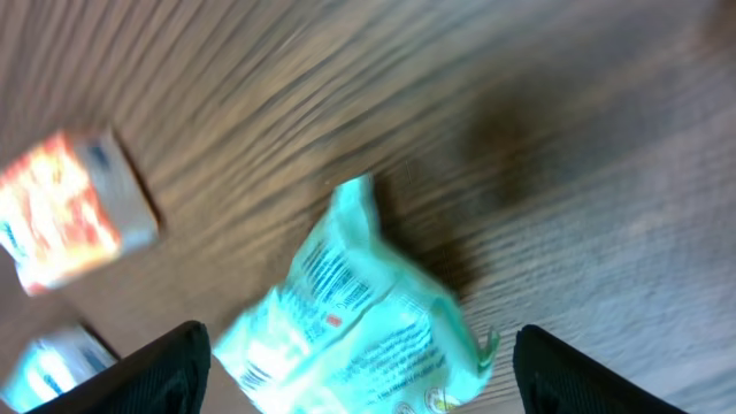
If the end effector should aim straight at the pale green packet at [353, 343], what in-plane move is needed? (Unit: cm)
left by 0.4 centimeters; down by 2.7 centimeters

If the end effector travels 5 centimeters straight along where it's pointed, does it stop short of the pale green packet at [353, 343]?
no

